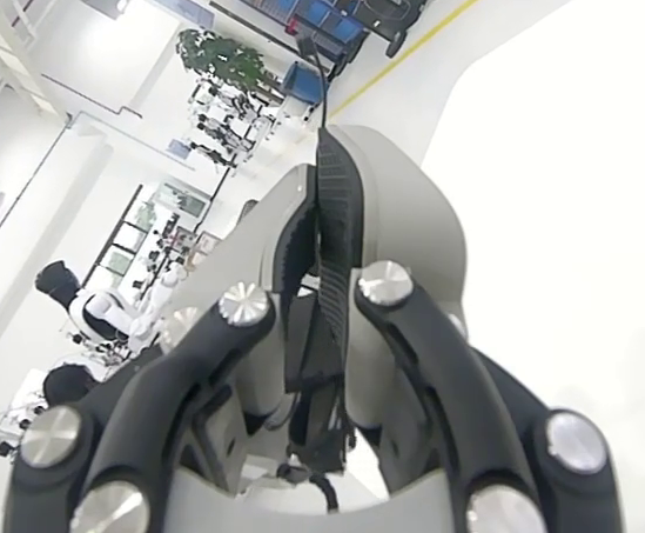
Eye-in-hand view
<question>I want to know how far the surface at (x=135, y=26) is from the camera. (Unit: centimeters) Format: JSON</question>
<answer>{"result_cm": 596.8}</answer>
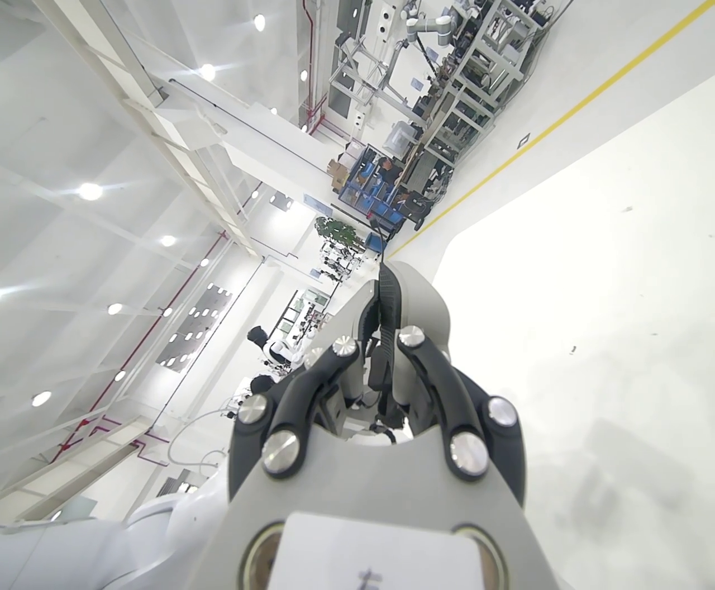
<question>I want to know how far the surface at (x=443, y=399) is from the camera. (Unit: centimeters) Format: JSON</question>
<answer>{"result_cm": 7.1}</answer>
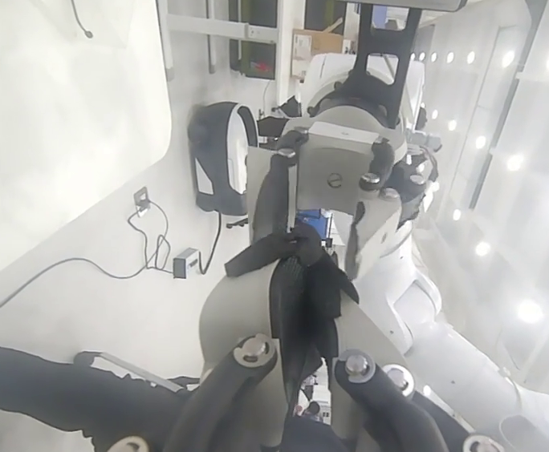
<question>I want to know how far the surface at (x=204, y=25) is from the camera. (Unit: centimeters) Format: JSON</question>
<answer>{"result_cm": 194.3}</answer>
